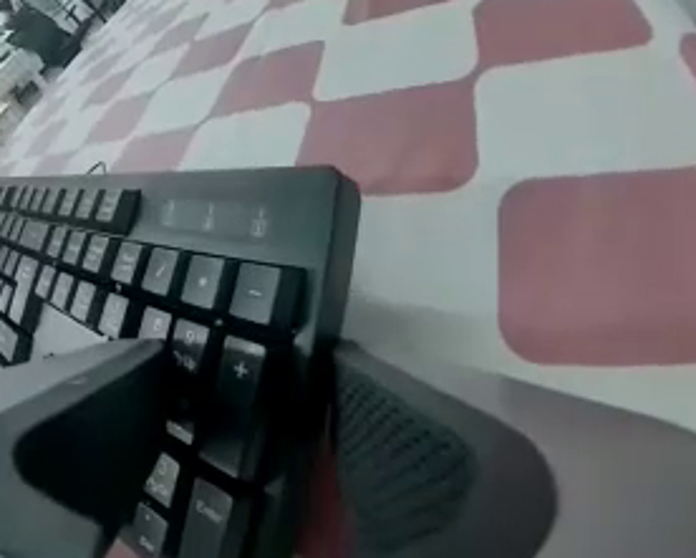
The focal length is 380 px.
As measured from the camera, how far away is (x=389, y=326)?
0.140 metres

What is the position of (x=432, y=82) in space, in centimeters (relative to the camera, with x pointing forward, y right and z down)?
(17.7, 4.6, -9.5)

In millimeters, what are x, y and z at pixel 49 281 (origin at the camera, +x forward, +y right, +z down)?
(121, -112, 8)

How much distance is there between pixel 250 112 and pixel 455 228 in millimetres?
151

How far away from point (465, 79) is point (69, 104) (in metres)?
0.507

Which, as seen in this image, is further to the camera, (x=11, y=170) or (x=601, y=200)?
(x=11, y=170)

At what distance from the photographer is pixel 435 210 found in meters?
0.151

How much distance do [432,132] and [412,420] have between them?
128 mm

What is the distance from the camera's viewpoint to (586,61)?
148 mm

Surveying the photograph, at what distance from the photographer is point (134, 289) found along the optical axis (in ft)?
0.355

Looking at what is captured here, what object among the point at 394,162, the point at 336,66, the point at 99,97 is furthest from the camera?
the point at 99,97

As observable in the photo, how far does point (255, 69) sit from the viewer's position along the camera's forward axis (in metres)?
0.240

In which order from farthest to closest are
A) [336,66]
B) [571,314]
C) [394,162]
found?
[336,66] → [394,162] → [571,314]

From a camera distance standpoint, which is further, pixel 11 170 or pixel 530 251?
pixel 11 170

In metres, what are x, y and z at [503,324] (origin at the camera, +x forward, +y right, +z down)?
(0.128, 0.050, 0.016)

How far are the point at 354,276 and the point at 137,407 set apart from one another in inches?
3.58

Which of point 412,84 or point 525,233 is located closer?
point 525,233

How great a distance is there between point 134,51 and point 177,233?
443 millimetres

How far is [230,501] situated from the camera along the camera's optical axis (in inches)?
3.76

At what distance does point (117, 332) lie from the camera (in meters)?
0.108

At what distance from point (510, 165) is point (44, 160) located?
450mm

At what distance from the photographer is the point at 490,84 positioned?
0.535 feet

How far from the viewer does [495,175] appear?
0.148m
